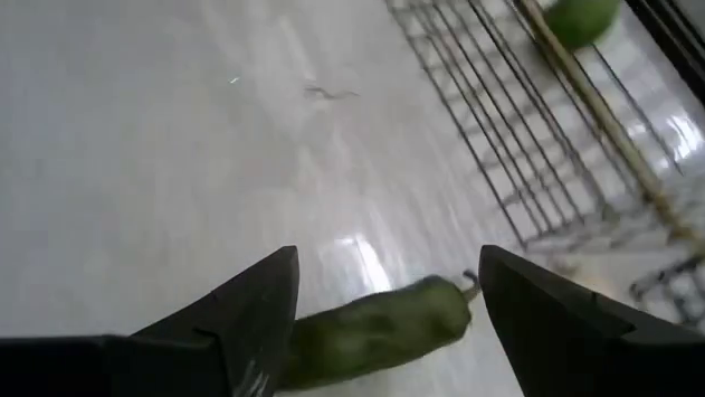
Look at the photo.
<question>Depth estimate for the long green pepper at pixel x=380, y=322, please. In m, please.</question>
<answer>0.183 m</answer>
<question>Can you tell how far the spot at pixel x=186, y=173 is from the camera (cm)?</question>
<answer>23.2 cm</answer>
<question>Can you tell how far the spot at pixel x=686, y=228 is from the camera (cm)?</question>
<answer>26.0 cm</answer>
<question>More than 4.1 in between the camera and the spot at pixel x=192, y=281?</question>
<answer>yes</answer>
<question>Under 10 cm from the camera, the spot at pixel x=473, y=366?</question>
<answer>no</answer>
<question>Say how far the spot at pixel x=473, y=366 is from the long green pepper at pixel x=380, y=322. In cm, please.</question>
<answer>7.4 cm</answer>
